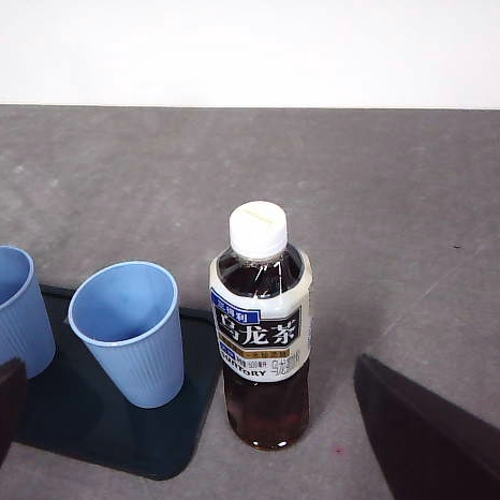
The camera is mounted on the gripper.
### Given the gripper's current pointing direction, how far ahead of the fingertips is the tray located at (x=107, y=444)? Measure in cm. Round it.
about 21 cm

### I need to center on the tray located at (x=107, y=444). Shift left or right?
left

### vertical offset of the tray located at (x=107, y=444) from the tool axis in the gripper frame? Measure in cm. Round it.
21 cm down

